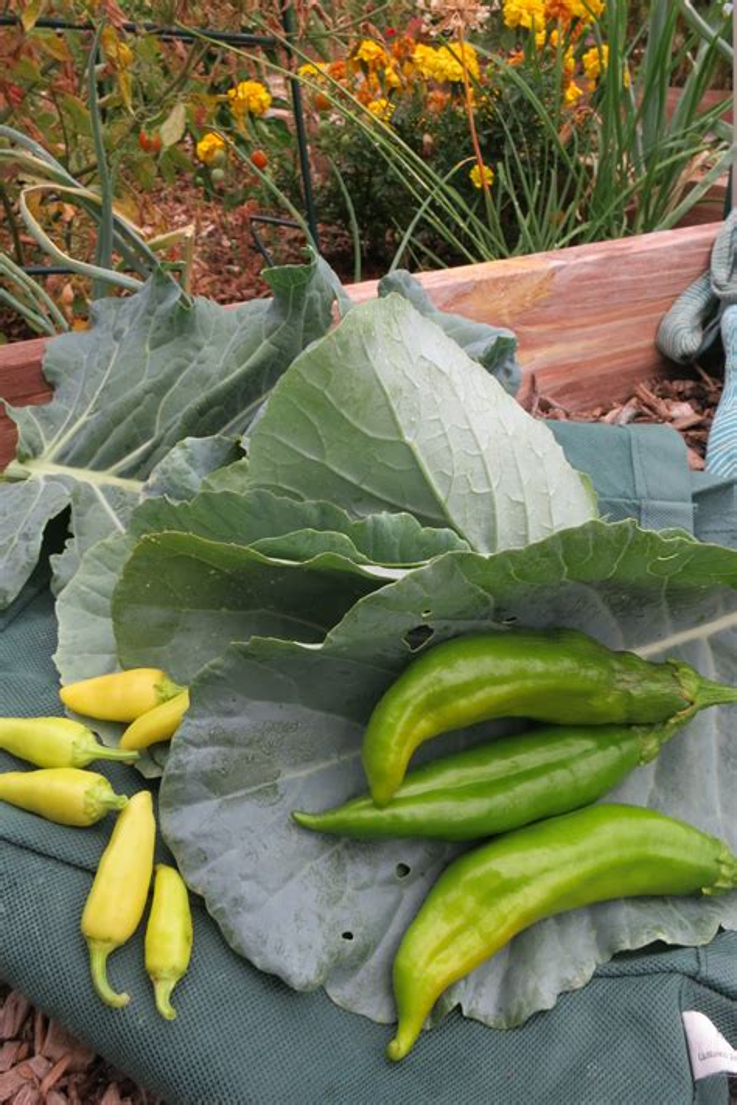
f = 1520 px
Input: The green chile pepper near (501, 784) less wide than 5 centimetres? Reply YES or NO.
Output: YES
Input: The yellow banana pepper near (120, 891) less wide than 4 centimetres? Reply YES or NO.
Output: YES
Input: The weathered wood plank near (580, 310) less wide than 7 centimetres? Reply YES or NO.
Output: NO
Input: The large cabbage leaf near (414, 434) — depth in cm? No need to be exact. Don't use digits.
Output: Sixty-six centimetres
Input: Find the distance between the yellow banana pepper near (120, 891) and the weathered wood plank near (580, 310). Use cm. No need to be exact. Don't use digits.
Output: Sixty-one centimetres
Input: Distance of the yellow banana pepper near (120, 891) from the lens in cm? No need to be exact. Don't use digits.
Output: Sixty-two centimetres
